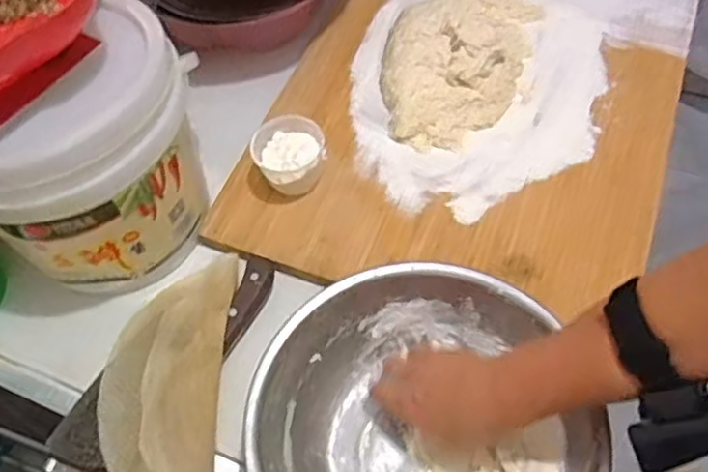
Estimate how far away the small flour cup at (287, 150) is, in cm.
71.4
